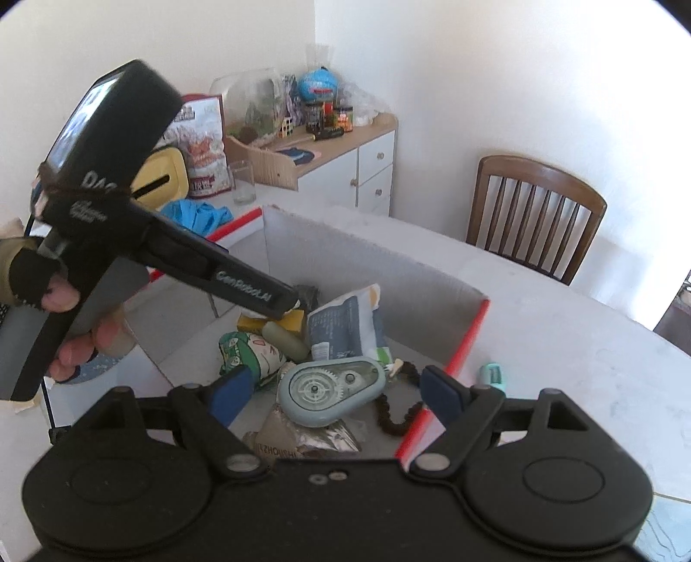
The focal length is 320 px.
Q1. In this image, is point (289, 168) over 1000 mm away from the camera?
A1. no

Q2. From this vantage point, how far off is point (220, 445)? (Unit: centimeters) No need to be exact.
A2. I'd estimate 6 cm.

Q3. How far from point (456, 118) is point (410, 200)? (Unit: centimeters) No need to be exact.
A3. I'd say 38 cm.

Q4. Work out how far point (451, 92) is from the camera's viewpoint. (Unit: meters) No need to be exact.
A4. I'd estimate 0.86 m.

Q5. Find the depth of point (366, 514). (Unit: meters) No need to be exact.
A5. Maybe 0.04 m.

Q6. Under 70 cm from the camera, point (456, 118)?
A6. no

